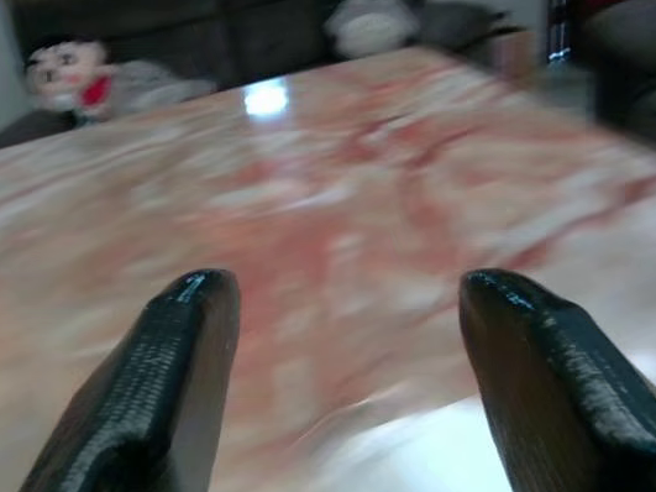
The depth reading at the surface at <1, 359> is 27.1 cm.
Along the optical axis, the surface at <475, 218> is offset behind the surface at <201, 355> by 23.1 cm.
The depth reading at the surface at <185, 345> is 6.7 cm.
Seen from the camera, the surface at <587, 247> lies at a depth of 25.8 cm.
